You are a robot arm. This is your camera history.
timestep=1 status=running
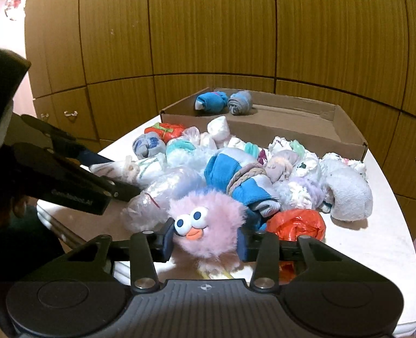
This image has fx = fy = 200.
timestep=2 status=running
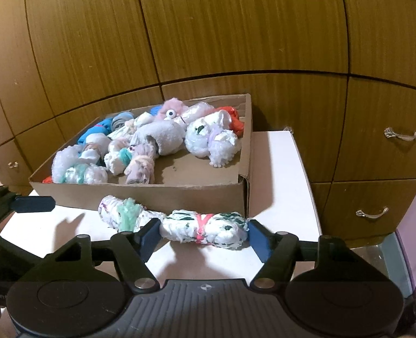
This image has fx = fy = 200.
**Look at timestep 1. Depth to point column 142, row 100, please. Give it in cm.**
approximately 56.3 cm

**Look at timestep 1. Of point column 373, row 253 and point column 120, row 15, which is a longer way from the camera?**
point column 120, row 15

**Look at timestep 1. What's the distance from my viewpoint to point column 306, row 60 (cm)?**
approximately 33.9 cm

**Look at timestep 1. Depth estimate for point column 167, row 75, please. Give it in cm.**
approximately 49.1 cm

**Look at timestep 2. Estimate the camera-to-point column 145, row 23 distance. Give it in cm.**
approximately 26.1 cm

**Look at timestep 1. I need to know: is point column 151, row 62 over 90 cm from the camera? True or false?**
false

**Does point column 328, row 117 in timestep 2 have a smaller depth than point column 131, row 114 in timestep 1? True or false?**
true

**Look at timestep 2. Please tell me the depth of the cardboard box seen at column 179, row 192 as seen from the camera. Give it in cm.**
approximately 14.8 cm

